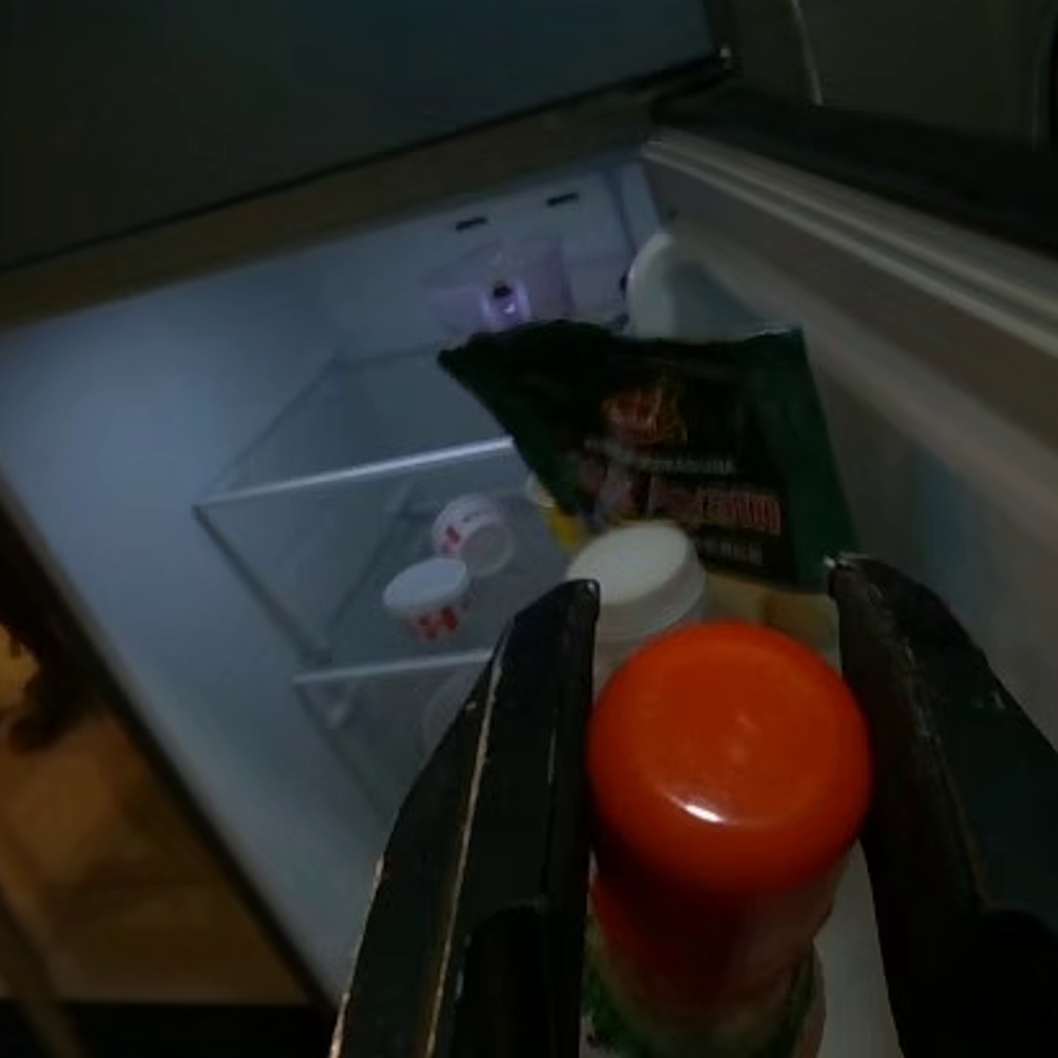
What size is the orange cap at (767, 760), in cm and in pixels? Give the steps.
Physical size ≈ 2.2 cm
Edge pixels: (588, 760), (868, 760)
Size in the image = 868 − 588 = 280 px
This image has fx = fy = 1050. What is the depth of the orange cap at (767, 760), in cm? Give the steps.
Distance = focal length × physical size / size in the image = 1050 × 2.2 / 280 = 8.2 cm
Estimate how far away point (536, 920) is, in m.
0.067
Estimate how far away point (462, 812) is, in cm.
7.3
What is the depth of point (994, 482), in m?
0.195
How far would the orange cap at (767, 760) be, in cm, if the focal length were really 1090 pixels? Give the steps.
Distance = focal length × physical size / size in the image = 1090 × 2.2 / 280 = 8.6 cm
